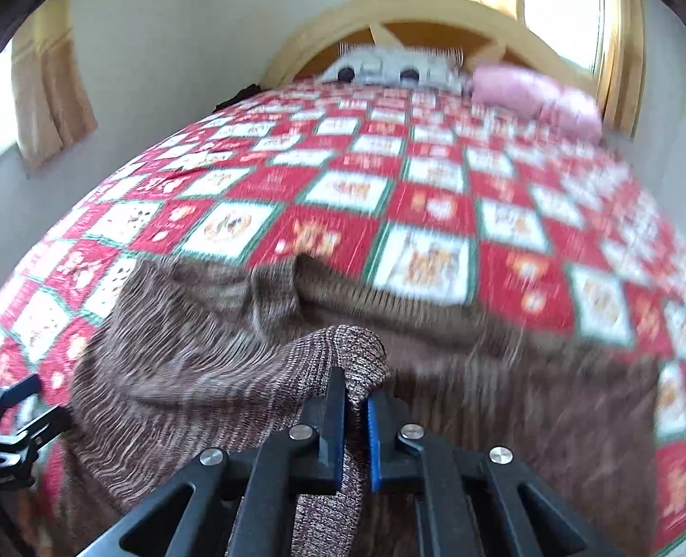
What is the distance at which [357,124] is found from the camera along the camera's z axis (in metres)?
0.52

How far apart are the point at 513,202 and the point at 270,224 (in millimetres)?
291

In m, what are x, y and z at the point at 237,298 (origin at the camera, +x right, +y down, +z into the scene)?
(-0.075, 0.014, 0.193)

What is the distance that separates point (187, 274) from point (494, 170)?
0.43 metres

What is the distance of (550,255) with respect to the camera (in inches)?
9.42

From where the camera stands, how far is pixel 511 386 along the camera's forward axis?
140 mm

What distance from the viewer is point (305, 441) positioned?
6.6 cm

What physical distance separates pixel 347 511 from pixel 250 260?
7.70 inches

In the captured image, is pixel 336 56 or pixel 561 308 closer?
pixel 561 308

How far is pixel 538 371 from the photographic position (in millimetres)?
143

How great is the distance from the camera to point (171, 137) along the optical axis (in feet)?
2.09

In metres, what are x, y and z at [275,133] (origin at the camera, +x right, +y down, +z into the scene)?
(-0.136, -0.290, 0.513)

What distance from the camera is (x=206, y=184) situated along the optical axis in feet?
1.13

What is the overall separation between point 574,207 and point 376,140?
342mm

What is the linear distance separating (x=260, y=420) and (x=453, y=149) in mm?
478

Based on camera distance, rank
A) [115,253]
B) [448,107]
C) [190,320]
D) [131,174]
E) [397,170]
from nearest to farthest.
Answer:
[190,320] < [115,253] < [397,170] < [131,174] < [448,107]

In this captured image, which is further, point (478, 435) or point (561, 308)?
point (561, 308)

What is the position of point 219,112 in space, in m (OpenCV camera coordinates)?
(-0.408, -0.555, 0.771)

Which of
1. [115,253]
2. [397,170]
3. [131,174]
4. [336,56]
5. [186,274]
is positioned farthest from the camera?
[336,56]

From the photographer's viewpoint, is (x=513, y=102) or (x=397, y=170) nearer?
(x=397, y=170)

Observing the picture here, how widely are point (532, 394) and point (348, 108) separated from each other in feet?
2.33

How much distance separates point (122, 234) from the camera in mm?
292

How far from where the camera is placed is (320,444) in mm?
67
